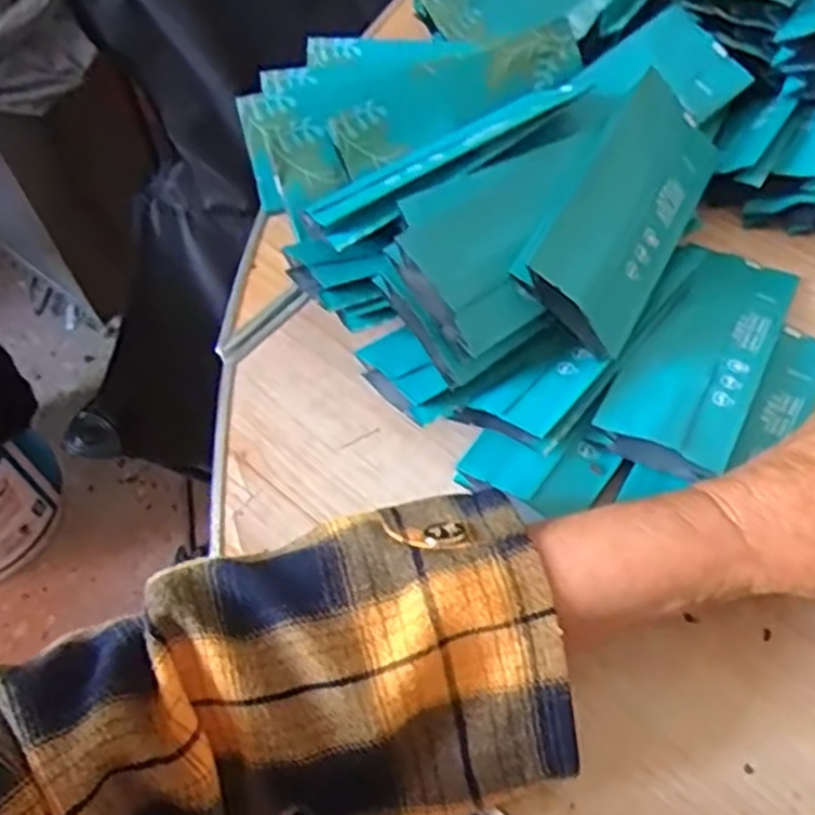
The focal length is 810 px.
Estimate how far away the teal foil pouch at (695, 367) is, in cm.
34.6
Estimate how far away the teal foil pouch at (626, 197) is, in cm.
34.7
